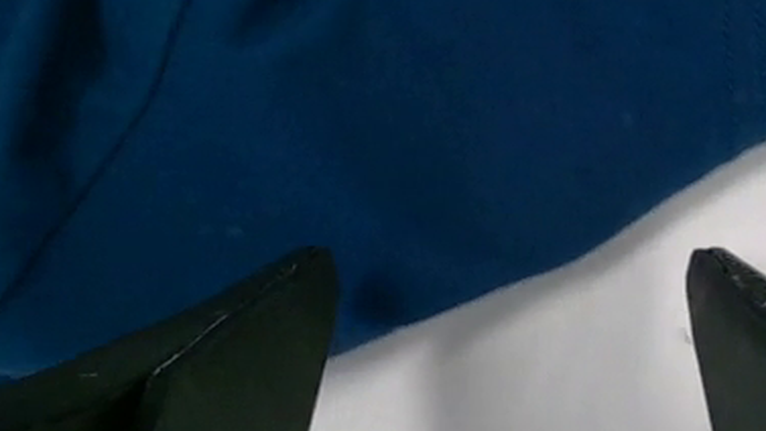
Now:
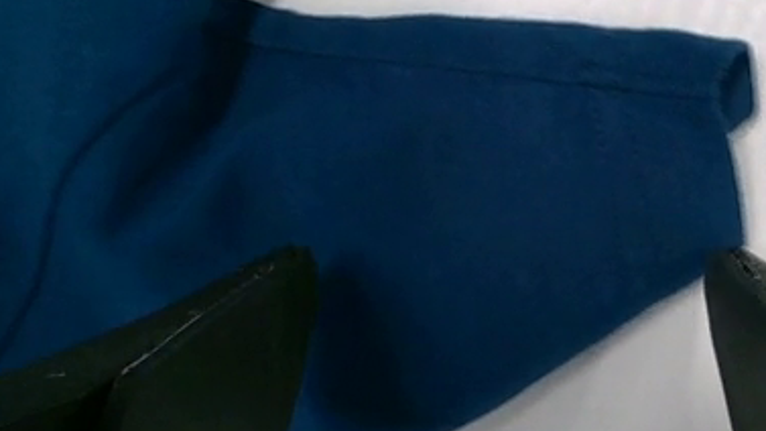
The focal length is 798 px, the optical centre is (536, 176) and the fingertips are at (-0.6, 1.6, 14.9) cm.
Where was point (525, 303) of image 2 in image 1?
[630, 140]
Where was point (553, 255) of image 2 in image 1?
[663, 92]
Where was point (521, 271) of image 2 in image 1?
[626, 110]
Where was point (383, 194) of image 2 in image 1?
[501, 27]
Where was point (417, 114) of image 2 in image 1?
out of view
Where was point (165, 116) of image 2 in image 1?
out of view
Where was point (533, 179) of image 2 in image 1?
[649, 17]
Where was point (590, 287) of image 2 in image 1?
[694, 129]
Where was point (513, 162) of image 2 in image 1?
[631, 0]
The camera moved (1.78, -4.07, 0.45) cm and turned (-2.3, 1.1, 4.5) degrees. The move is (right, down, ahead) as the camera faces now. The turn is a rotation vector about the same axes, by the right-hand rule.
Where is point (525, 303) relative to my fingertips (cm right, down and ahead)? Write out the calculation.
In image 1: (630, 140)
Lens distortion: small
Corrected for the turn = (630, 140) rotated by (2.3, -1.1, -4.5) degrees = (610, 101)
Disparity in y = 101 - 303 = -202 px
Pixels from centre = 101 - 176 = -75 px
Depth = (focal length * move down - pixels from centre * move ahead) / disparity = (798 * (-4.07) - (-75) * 0.45) / (-202) = (-3247.86 - (-33.75)) / (-202) = -3214.11 / (-202) = 15.9 cm
Right of the camera = (x - centre x) * depth / focal length = (525 - 536) * 15.9 / 798 = -0.2 cm
Down from the camera = (y - centre y) * depth / focal length = (303 - 176) * 15.9 / 798 = 2.5 cm
Offset = (right, down, depth) - fingertips = (-0.2, 2.5, 15.9) - (-0.6, 1.6, 14.9) = (0.4, 0.9, 1.0) cm
Is that point where the fingertips would close? maybe
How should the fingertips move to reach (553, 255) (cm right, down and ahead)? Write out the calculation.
In image 1: (663, 92)
Lens distortion: small
Corrected for the turn = (663, 92) rotated by (2.3, -1.1, -4.5) degrees = (640, 51)
Disparity in y = 51 - 255 = -204 px
Pixels from centre = 51 - 176 = -125 px
Depth = (focal length * move down - pixels from centre * move ahead) / disparity = (798 * (-4.07) - (-125) * 0.45) / (-204) = (-3247.86 - (-56.25)) / (-204) = -3191.61 / (-204) = 15.6 cm
Right of the camera = (x - centre x) * depth / focal length = (553 - 536) * 15.6 / 798 = 0.3 cm
Down from the camera = (y - centre y) * depth / focal length = (255 - 176) * 15.6 / 798 = 1.5 cm
Offset = (right, down, depth) - fingertips = (0.3, 1.5, 15.6) - (-0.6, 1.6, 14.9) = (0.9, -0.1, 0.7) cm
Is that point where the fingertips would close? yes
